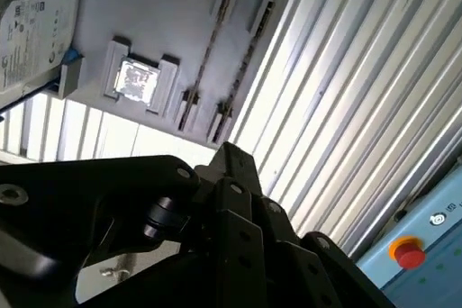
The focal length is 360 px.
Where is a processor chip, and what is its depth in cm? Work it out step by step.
Location: (137, 78)
Edge pixels: (117, 74), (155, 87)
Size in pixels = √((155 - 117)² + (87 - 74)²) = 40 px
True size ≈ 3.7 cm
Depth = focal length · true size / size in pixels = 360 · 3.7 / 40 = 33.3 cm
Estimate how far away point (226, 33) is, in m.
0.321
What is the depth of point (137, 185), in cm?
9.7
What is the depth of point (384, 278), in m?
0.428
